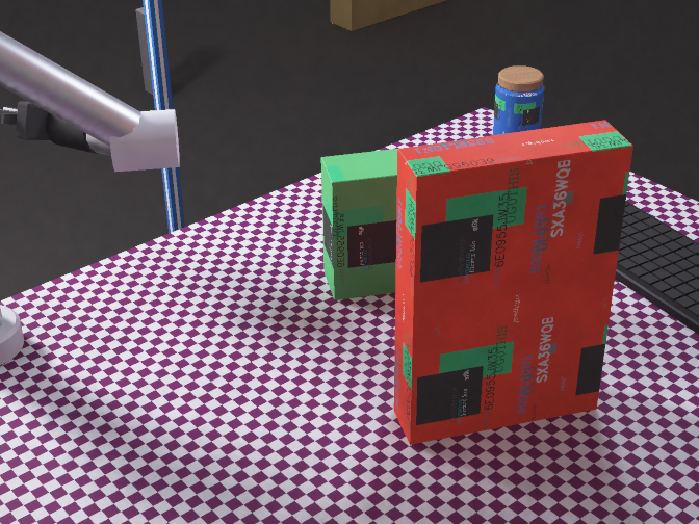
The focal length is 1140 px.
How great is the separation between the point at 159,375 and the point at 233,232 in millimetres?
307

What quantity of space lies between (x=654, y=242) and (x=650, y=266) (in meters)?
0.057

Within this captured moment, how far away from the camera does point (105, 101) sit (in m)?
1.246

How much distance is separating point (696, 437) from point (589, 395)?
0.112m

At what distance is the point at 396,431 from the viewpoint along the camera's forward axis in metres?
1.161

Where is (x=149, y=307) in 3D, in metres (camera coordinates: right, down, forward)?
(-0.239, 0.054, 1.351)

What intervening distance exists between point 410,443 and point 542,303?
195 mm

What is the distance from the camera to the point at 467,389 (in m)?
1.124

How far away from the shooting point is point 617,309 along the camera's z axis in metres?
1.339

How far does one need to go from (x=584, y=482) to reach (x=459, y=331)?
0.625ft

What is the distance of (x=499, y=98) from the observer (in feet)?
5.431

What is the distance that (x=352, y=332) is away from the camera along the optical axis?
130.5 cm

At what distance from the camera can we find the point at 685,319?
1304mm

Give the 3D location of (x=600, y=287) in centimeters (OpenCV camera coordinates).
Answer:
(24.1, 2.4, 110.0)

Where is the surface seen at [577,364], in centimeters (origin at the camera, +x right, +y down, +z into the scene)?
(22.9, 10.3, 114.6)

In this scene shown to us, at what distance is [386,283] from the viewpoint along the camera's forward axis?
1361 mm

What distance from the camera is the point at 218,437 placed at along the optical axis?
3.792ft
